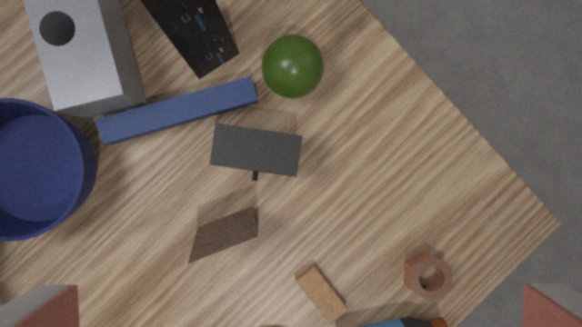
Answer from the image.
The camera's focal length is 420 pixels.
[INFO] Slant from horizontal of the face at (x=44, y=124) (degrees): 0
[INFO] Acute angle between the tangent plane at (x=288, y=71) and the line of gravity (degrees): 68
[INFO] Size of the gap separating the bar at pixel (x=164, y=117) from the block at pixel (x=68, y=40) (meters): 0.005
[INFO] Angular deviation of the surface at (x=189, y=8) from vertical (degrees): 16
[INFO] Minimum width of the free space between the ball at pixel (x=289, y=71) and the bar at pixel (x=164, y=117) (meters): 0.010
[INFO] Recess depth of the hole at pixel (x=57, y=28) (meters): 0.043
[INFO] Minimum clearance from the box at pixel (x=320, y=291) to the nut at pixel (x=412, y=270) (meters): 0.060
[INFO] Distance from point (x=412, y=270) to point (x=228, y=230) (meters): 0.173
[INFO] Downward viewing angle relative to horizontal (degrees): 86
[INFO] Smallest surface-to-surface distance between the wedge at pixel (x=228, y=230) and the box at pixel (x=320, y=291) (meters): 0.065
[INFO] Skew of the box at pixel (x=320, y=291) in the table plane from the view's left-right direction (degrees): 52
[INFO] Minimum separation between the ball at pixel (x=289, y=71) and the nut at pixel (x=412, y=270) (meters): 0.185
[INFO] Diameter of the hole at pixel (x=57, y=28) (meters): 0.027
